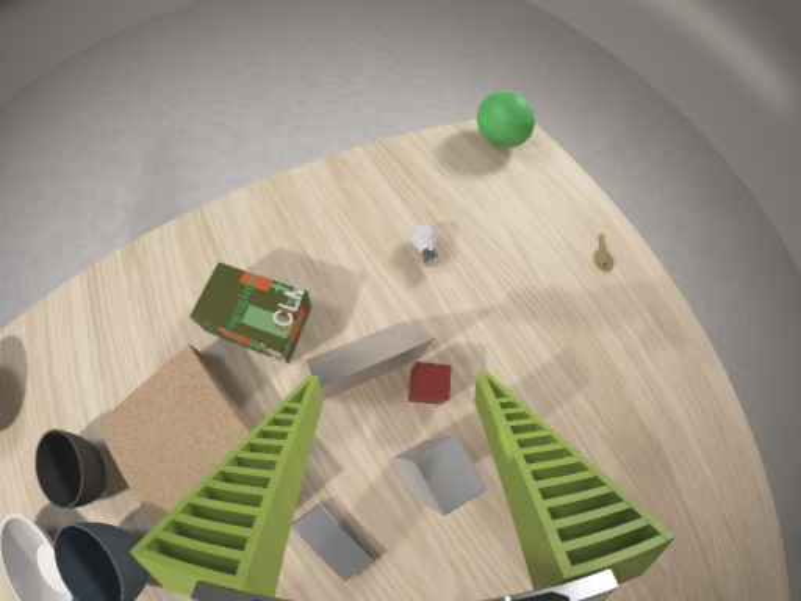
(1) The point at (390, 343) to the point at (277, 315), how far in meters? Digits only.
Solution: 0.074
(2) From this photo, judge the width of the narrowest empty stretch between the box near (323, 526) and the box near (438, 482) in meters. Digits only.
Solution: 0.048
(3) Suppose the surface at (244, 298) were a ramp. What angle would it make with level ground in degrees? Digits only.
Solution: 0
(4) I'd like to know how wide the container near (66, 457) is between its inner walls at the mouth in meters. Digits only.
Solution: 0.055
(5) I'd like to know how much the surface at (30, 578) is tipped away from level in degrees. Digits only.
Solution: 42
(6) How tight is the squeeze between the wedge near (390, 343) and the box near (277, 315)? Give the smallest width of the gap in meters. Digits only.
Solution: 0.010
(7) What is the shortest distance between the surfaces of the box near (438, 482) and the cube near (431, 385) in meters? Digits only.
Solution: 0.026
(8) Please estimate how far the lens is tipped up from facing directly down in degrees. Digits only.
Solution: 26
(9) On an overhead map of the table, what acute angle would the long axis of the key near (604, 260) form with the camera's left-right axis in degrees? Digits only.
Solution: 65
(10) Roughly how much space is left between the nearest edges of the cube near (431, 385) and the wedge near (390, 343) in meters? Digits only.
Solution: 0.005
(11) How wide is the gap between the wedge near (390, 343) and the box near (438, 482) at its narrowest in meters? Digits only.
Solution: 0.053
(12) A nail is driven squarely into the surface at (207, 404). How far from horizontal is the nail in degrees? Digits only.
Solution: 90
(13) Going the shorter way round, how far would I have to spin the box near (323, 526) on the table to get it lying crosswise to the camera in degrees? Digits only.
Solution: 48
